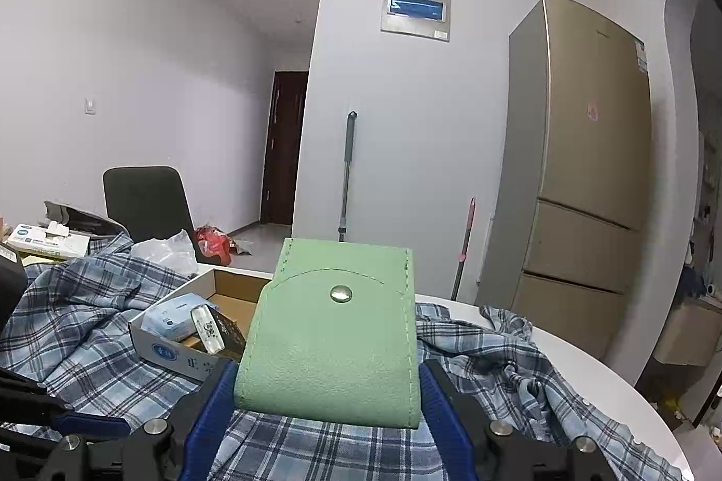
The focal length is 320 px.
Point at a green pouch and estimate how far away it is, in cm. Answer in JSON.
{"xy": [321, 358], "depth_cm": 12.1}
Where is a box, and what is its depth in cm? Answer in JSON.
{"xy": [235, 292], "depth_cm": 45.0}
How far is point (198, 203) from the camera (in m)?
2.823
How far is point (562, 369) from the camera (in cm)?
35.5
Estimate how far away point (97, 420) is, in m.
0.153
